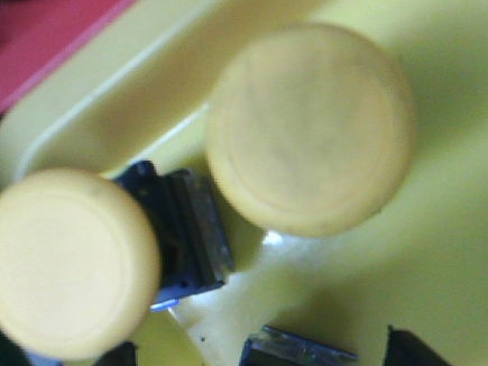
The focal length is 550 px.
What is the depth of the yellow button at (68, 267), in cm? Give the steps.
Physical span ≈ 3.7 cm
Edges: (21, 182), (112, 346)
Span in pixels = √((112 − 21)² + (346 − 182)²) = 188 px
Distance from the camera = focal length × physical span / span in pixels = 550 × 3.7 / 188 = 10.8 cm
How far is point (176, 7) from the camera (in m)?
0.149
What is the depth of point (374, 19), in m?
0.169
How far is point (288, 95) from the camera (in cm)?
9.9
